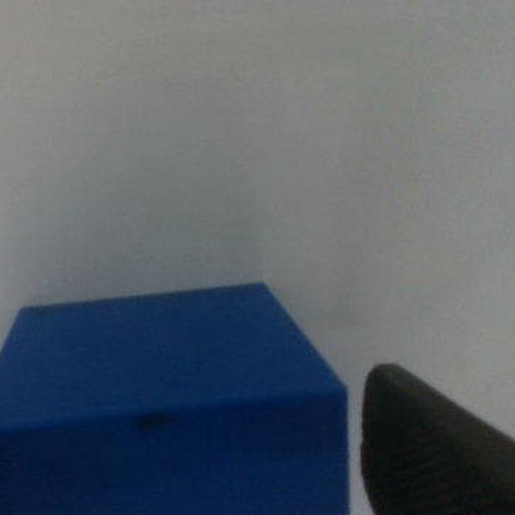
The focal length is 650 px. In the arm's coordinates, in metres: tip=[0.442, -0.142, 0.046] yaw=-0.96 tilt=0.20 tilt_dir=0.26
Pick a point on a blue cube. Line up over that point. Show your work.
Blue cube: at (158, 394)
Spot straight below the gripper: (184, 416)
Error right in the picture ≈ -0.005 m
Error up in the picture ≈ 0.013 m
Picture right, in the arm's axes = (cos(yaw), sin(yaw)) = (cos(-0.96), sin(-0.96)) = (0.574, -0.819)
Picture up, in the arm's axes = (-sin(yaw), cos(yaw)) = (0.819, 0.574)
Move = error right × picture right + error up × picture up = -0.005 × (0.574, -0.819) + 0.013 × (0.819, 0.574) = (0.008, 0.012) m
New position = tip + move = (0.442, -0.142) + (0.008, 0.012) = (0.450, -0.130) m
Distance to move = √(0.008² + 0.012²) = 0.014 m
Lined up to begin with (within 0.02 m)? 0.014 < 0.02, so yes
